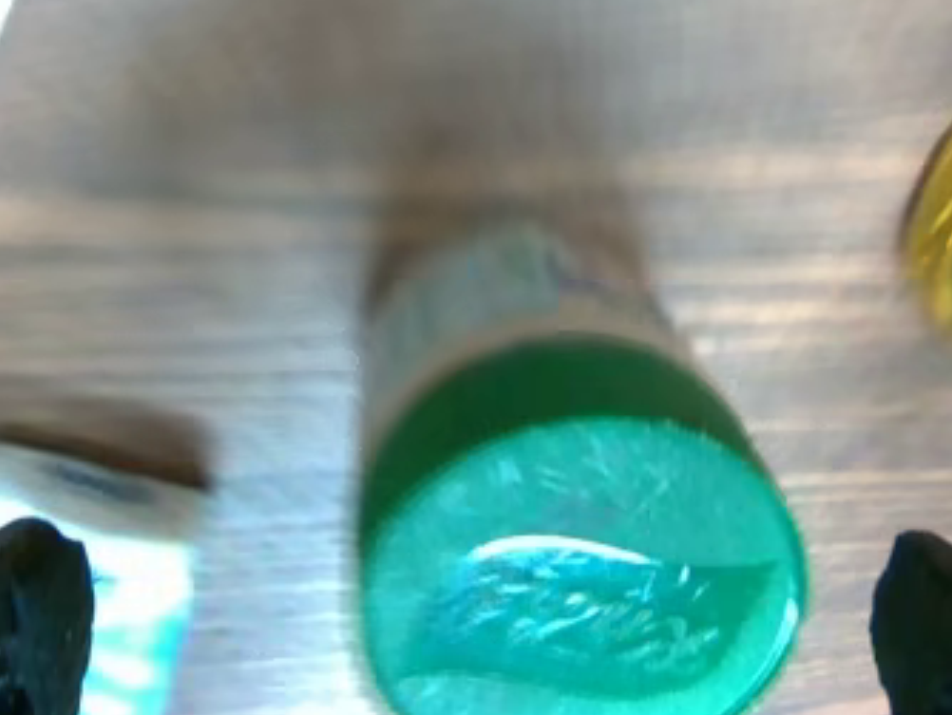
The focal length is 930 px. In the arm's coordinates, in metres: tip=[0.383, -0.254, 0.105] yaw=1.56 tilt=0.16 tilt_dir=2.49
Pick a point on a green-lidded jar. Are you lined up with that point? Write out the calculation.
Green-lidded jar: at (585, 548)
Where the gripper would land: (436, 393)
Error right in the picture ≈ 0.019 m
Error up in the picture ≈ -0.018 m
Picture right, in the arm's axes = (cos(yaw), sin(yaw)) = (cos(1.56), sin(1.56)) = (0.011, 1.000)
Picture up, in the arm's axes = (-sin(yaw), cos(yaw)) = (-1.000, 0.011)
Move = error right × picture right + error up × picture up = 0.019 × (0.011, 1.000) + (-0.018) × (-1.000, 0.011) = (0.018, 0.019) m
Goal = tip + move = (0.383, -0.254) + (0.018, 0.019) = (0.401, -0.235) m
Distance to move = √(0.018² + 0.019²) = 0.026 m
Lined up (within 0.02 m)? 0.026 ≥ 0.02, so no
